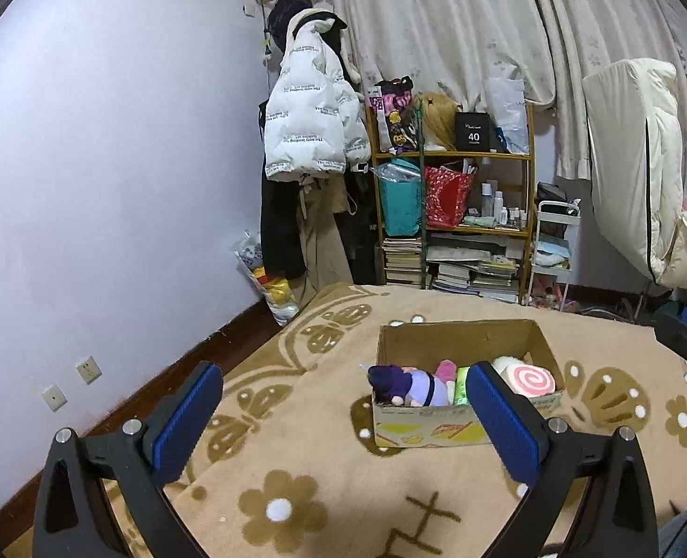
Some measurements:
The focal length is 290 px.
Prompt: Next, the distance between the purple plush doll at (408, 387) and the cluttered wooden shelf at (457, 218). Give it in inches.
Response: about 40 in

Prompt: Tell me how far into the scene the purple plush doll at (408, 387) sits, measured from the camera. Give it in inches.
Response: about 12 in

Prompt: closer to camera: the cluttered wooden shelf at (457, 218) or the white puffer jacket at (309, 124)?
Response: the white puffer jacket

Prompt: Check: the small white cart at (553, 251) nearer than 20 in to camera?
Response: nope

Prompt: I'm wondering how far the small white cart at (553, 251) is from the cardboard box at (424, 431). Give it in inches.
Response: about 43 in

